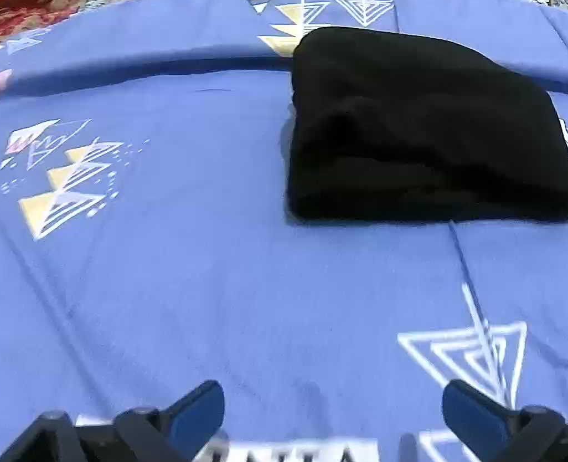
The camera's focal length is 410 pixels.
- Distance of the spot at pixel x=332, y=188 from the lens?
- 26 centimeters
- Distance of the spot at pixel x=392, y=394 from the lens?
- 18 centimeters
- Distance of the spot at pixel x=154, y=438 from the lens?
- 8 centimeters
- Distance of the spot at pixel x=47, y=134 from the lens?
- 41 centimeters
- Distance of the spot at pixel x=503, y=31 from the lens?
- 45 centimeters
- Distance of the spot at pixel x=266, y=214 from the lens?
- 29 centimeters
